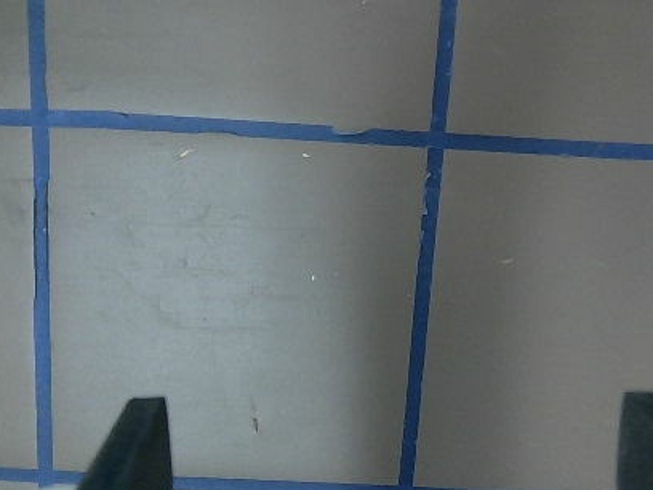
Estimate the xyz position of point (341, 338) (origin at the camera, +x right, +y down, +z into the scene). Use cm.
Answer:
(1.0, 6.0, 48.3)

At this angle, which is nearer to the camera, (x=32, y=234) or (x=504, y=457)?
(x=32, y=234)

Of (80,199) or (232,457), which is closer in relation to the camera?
(80,199)

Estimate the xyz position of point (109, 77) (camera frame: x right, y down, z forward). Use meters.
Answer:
(-0.129, -0.099, 0.444)

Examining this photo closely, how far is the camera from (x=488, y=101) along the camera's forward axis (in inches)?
17.68

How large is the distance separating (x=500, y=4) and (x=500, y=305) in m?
0.186

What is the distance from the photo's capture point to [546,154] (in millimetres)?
457

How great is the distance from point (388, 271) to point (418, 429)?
0.365 feet

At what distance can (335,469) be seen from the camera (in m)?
0.504

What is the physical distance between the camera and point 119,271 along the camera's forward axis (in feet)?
1.546

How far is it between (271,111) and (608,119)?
8.10 inches

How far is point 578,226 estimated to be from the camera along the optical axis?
0.467 m

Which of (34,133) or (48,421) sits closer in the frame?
(34,133)

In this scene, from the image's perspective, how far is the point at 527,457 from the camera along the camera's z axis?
503mm

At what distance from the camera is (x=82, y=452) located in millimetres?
499

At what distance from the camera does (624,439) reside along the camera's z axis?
5.56 inches

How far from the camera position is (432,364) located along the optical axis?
0.487 metres

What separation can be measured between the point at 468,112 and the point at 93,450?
1.069ft

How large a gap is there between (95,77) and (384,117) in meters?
0.174

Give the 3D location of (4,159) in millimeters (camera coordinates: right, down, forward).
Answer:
(-195, -52, 455)

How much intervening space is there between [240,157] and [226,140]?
1.4 centimetres
